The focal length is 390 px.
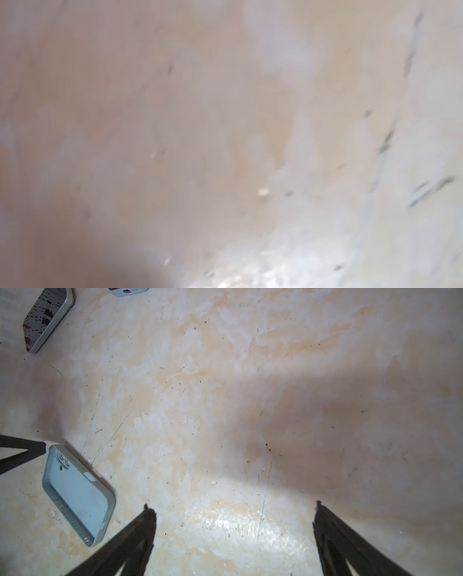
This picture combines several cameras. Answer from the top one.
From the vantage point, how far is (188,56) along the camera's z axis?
9.8 centimetres

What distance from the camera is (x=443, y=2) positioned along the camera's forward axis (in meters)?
0.117

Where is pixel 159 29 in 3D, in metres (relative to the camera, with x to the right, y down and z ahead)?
(-0.017, -0.025, 0.095)

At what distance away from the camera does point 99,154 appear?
9.4 cm

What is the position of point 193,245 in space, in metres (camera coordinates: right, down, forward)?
(-0.011, 0.026, 0.106)

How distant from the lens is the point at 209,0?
97 millimetres

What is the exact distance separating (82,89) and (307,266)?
3.10 inches

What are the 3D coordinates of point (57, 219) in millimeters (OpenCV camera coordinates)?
(-43, 18, 93)

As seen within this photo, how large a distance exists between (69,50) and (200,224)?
52 mm

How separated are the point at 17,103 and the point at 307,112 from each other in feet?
0.237

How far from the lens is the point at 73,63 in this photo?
89mm

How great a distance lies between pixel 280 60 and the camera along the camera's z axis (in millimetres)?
105

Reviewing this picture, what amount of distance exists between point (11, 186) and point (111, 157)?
0.079 ft

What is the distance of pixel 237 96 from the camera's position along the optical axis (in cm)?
10.3

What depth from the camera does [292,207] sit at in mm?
113

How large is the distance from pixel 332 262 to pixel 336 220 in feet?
0.042

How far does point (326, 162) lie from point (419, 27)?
4.2 centimetres

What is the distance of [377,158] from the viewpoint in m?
0.119
